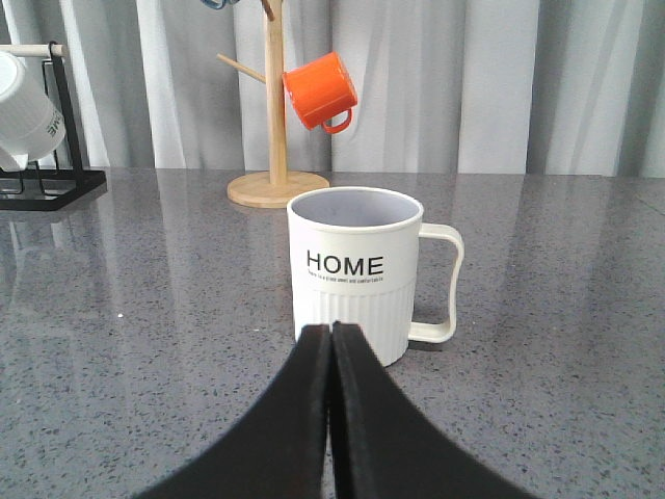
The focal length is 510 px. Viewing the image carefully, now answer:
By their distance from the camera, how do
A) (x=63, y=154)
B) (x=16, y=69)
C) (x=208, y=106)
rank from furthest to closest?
(x=208, y=106)
(x=63, y=154)
(x=16, y=69)

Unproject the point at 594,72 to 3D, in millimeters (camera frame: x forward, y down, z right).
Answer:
(676, -216, 348)

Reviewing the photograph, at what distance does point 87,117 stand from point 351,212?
58.1cm

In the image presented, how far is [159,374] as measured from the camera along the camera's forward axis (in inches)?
12.36

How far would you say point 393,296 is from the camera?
0.983ft

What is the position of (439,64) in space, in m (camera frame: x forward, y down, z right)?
(0.705, -0.236, 0.151)

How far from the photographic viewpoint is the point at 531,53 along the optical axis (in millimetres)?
672

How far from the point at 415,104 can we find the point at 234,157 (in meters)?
0.283

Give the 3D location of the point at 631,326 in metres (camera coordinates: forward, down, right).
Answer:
(0.366, 0.064, 0.214)

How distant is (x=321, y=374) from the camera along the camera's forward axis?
89 mm

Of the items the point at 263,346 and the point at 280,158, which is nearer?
the point at 263,346

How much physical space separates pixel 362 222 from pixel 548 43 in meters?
0.488

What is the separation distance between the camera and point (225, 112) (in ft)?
2.502

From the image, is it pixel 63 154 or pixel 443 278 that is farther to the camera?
pixel 63 154

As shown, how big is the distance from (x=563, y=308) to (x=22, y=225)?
1.777 feet

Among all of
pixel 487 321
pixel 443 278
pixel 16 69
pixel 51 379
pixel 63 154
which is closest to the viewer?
pixel 51 379

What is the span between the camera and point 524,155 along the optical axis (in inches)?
28.71

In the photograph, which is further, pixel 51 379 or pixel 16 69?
pixel 16 69

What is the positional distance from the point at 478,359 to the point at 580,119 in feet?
1.676

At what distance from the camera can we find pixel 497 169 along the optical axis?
743 mm

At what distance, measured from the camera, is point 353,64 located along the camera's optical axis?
2.327ft

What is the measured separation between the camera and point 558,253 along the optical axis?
1.596 feet

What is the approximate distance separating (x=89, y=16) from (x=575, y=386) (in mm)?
749
